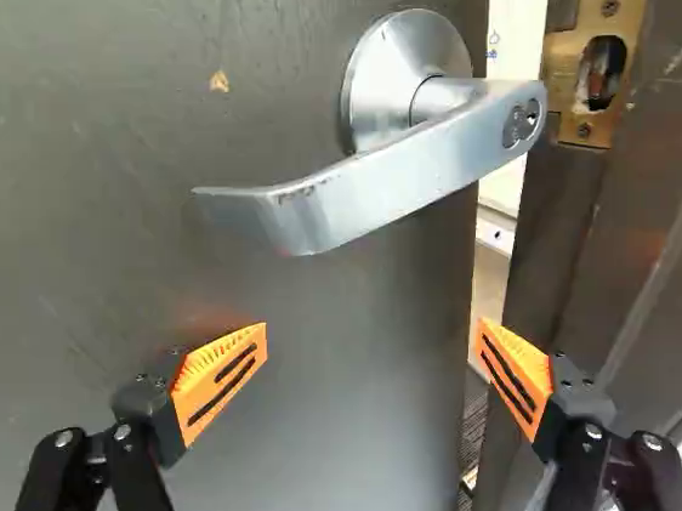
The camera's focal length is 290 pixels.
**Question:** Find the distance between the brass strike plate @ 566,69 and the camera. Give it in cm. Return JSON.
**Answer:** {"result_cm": 14.0}

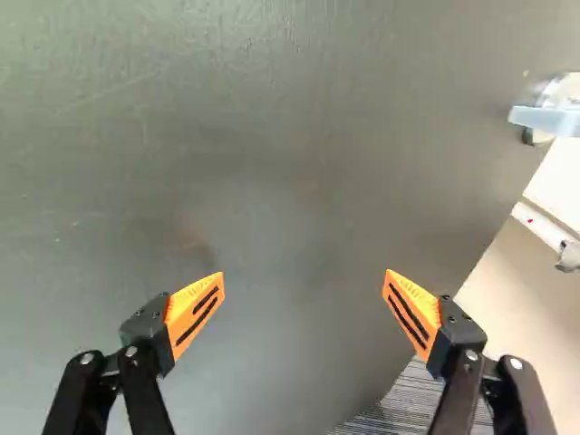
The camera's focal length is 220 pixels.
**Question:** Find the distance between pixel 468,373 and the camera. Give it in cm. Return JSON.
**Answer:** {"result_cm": 9.4}

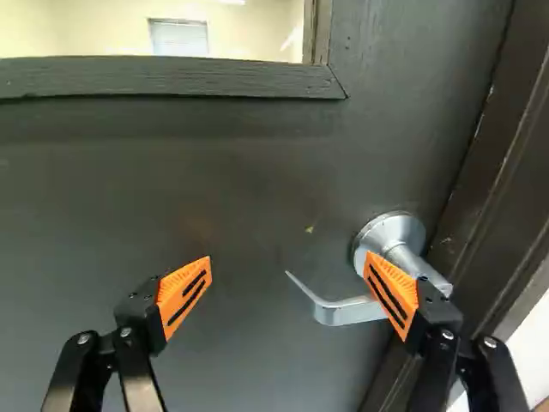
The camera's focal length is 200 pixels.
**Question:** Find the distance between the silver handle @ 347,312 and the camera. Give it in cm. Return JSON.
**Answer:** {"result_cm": 15.7}

